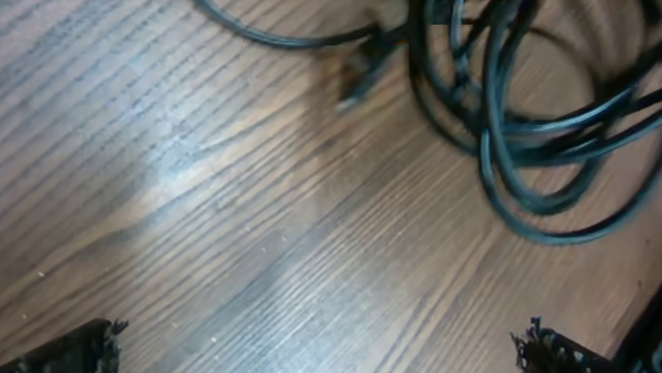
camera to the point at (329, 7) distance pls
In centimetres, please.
25 cm
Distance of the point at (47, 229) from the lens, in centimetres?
19 cm
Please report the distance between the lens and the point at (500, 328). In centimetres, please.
32 cm
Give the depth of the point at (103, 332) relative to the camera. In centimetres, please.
9 cm
